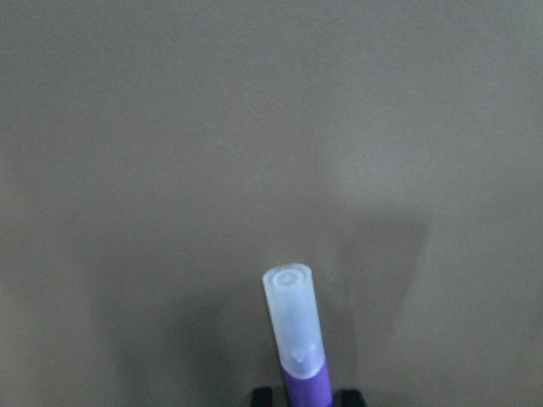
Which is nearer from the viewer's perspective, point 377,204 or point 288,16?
point 288,16

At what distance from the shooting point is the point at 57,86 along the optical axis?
0.11 metres

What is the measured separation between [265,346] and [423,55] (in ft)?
0.36

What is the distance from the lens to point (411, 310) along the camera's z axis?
0.14 meters

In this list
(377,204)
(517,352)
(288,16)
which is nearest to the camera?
(288,16)

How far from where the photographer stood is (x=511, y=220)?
0.13m

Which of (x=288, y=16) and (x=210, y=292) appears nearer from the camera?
(x=288, y=16)

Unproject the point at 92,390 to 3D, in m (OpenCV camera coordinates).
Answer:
(-0.069, 0.072, 0.150)

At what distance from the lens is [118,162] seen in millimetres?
117

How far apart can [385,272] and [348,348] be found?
0.03 meters

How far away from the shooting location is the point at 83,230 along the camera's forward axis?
12.5 centimetres

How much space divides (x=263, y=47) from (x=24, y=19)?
0.208 feet

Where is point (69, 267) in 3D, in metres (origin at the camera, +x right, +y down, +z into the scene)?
(-0.068, 0.022, 0.130)

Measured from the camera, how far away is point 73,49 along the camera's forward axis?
10.6cm

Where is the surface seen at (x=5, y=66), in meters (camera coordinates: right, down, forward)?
(-0.073, -0.037, 0.107)

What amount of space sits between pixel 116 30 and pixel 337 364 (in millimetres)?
132

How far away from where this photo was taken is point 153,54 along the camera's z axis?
10.7 centimetres

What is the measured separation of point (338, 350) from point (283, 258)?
44mm

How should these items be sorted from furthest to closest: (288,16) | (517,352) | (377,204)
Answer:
(517,352) → (377,204) → (288,16)

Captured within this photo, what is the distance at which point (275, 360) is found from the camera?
146 mm

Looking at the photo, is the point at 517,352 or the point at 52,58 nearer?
the point at 52,58

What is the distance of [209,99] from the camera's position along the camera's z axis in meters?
0.11

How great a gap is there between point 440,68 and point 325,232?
0.06 metres
